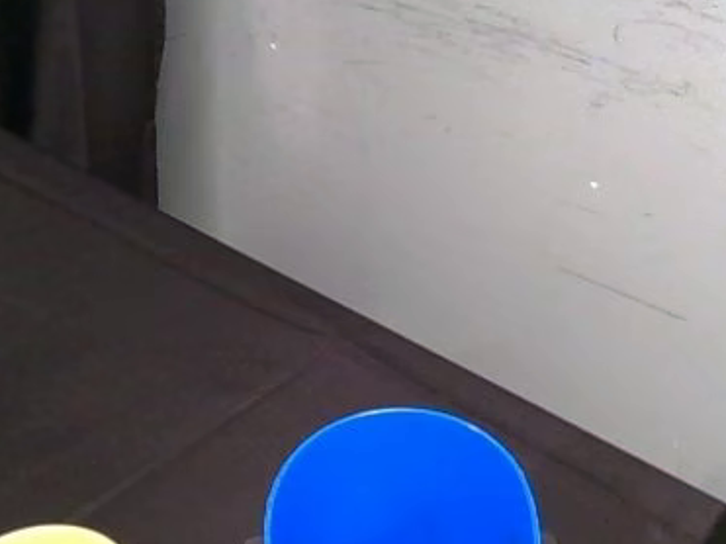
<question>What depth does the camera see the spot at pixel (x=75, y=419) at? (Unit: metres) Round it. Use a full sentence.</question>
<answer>From the viewpoint of this photo, the spot at pixel (x=75, y=419) is 0.43 m away.</answer>
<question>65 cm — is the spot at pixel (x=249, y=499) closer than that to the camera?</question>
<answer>yep</answer>
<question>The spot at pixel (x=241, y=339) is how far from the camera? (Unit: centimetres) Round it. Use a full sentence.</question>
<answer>The estimated depth of the spot at pixel (x=241, y=339) from the camera is 51 cm.</answer>
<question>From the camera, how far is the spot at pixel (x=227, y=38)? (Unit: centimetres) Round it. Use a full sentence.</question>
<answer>The distance from the camera to the spot at pixel (x=227, y=38) is 92 cm.</answer>
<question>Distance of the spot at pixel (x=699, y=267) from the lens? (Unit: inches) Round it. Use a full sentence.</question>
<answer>The spot at pixel (x=699, y=267) appears at a camera distance of 26 in.</answer>
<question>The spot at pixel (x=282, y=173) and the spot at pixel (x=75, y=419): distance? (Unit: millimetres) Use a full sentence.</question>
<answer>The spot at pixel (x=75, y=419) lies at a distance from the spot at pixel (x=282, y=173) of about 551 mm.</answer>
